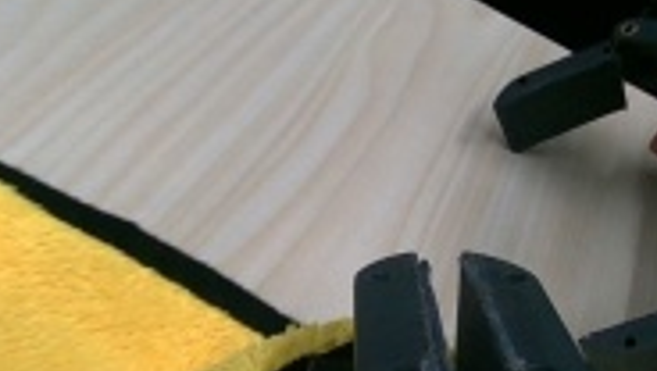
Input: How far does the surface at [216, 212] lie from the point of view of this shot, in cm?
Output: 19.9
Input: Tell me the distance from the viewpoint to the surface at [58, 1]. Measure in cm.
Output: 24.0
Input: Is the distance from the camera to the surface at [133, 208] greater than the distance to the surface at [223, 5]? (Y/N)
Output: N
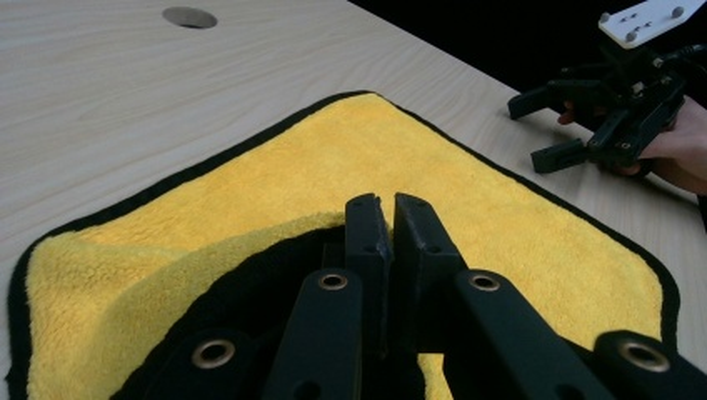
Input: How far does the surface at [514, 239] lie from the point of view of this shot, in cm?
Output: 25.9
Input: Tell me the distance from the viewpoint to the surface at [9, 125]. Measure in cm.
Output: 20.5
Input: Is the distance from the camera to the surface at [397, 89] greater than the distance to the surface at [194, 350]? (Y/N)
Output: Y
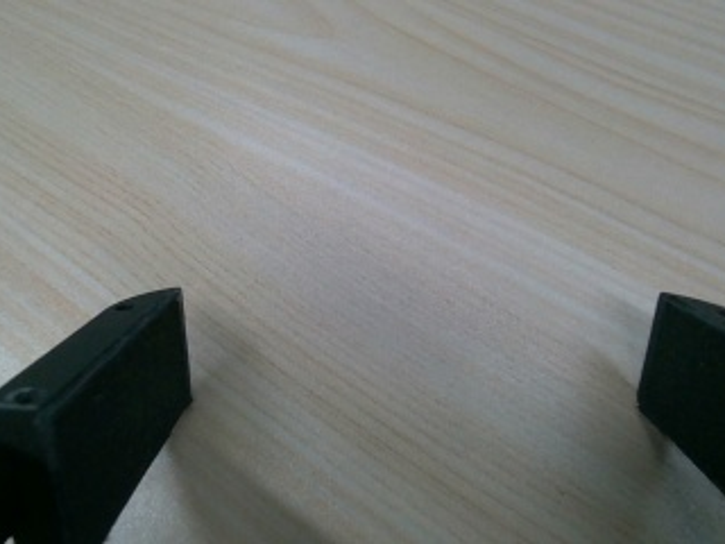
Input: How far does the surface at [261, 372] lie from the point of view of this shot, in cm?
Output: 10.2
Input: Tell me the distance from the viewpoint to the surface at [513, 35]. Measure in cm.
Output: 15.0
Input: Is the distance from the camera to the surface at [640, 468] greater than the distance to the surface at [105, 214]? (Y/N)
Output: N
